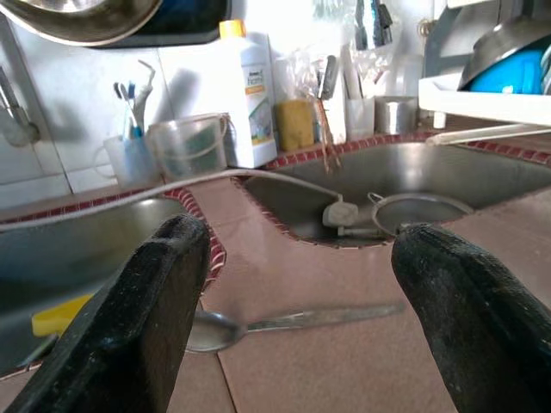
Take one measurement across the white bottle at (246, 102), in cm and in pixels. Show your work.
Actual size ≈ 22.5 cm
Endpoints: (240, 20), (252, 167)
Size in pixels = √((252 − 240)² + (167 − 20)²) = 147 px
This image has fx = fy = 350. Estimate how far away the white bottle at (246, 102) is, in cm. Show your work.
Distance = focal length × actual size ÷ size in pixels = 350 × 22.5 ÷ 147 = 53.6 cm
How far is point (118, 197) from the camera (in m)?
0.536
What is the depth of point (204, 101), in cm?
61.4
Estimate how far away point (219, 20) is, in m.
0.543
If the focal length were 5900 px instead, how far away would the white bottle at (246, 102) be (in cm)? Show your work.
Distance = focal length × actual size ÷ size in pixels = 5900 × 22.5 ÷ 147 = 903.1 cm
